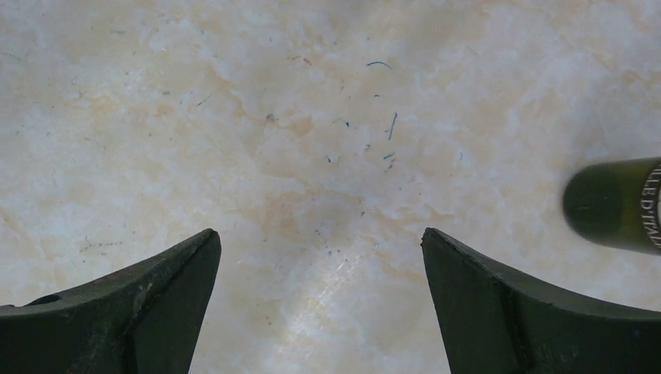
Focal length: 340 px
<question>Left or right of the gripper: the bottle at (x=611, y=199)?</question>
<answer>From what I can see, right.</answer>
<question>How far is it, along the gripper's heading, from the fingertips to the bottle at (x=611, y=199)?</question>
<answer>7.8 cm more.</answer>
